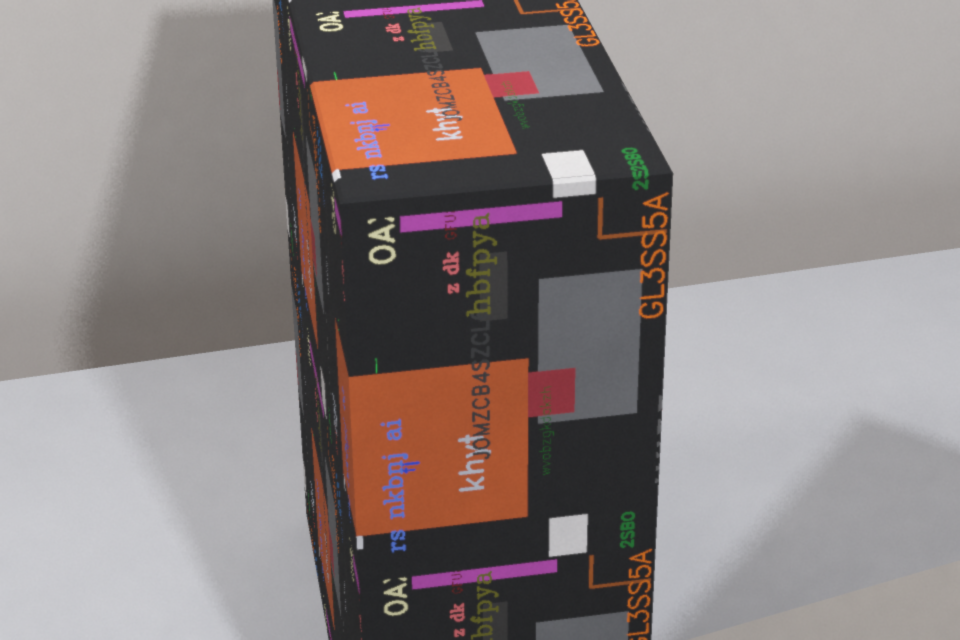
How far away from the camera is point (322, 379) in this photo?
1.679 feet

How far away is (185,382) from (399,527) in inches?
10.87

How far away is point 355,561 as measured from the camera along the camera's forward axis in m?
0.464

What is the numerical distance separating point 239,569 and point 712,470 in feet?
0.513

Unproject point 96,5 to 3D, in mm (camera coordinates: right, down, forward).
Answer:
(-129, -106, 698)

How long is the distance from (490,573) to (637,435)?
47 mm

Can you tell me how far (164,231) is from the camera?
748mm

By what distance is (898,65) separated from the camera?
788 millimetres

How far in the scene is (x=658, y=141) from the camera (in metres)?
0.780

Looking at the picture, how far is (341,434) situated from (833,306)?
1.085ft

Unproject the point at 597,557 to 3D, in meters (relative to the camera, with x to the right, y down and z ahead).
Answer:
(0.027, 0.054, 0.468)

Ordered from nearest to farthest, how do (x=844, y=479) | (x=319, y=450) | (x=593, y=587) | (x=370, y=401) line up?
(x=370, y=401), (x=593, y=587), (x=319, y=450), (x=844, y=479)

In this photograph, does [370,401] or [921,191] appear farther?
[921,191]

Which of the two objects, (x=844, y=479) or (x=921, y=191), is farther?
(x=921, y=191)

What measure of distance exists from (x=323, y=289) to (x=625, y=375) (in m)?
0.078

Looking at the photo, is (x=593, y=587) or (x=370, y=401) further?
(x=593, y=587)

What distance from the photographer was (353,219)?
0.412 m

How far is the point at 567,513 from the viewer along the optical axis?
0.460 m

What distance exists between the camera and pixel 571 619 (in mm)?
477

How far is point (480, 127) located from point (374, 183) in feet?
0.107

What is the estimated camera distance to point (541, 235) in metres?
0.421

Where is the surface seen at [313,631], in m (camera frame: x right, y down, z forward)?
(-0.049, 0.091, 0.604)

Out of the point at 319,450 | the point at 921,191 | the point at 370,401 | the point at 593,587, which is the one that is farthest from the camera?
the point at 921,191
